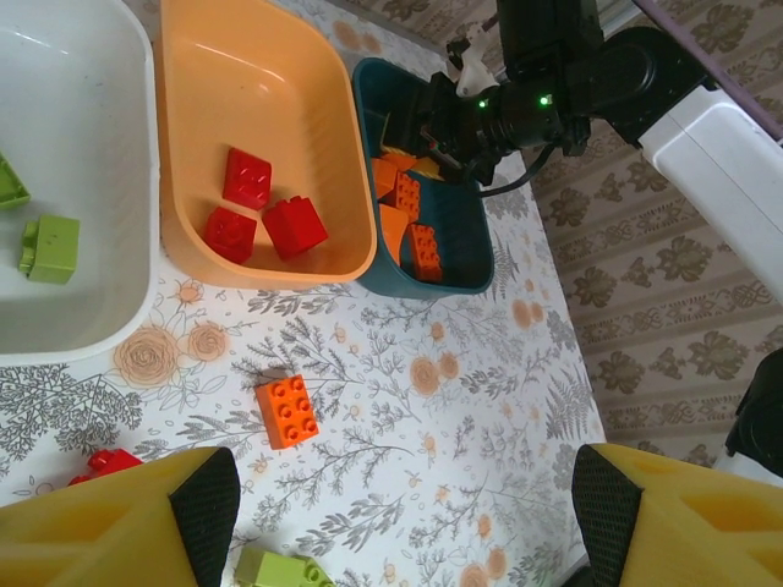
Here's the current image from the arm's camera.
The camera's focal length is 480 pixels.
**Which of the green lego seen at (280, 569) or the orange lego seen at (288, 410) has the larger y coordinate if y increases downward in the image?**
the green lego

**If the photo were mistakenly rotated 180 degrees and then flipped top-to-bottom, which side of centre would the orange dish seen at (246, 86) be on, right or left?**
right

